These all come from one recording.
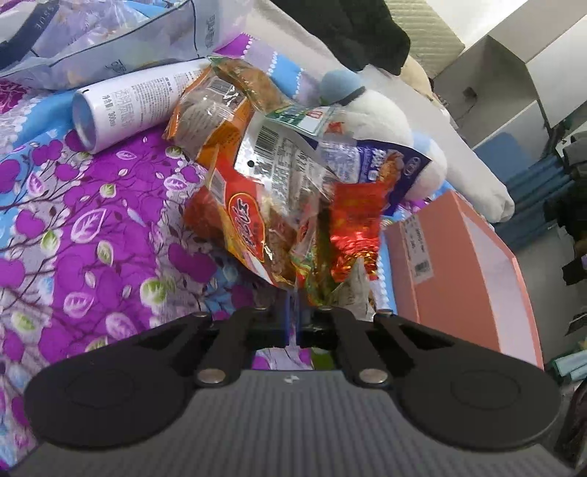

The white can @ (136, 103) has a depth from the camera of 18.4 centimetres.
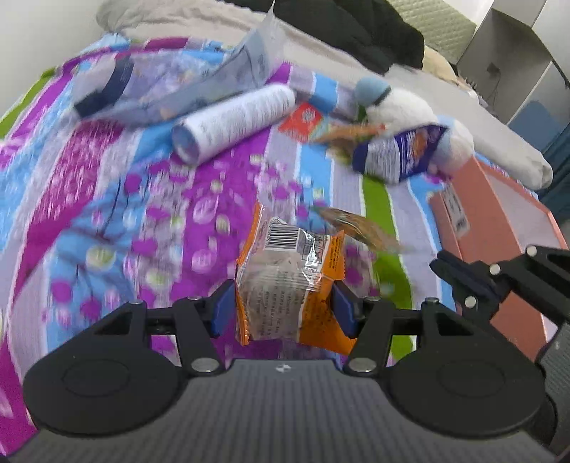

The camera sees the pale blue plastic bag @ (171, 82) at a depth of 33.0 centimetres.
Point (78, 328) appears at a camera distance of 13.9 centimetres.
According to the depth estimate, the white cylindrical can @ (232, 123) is 30.4 centimetres from the camera.
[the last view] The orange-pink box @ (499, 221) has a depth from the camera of 25.2 centimetres.
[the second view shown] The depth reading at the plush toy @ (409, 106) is 38.7 centimetres.
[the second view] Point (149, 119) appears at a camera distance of 28.6 centimetres.
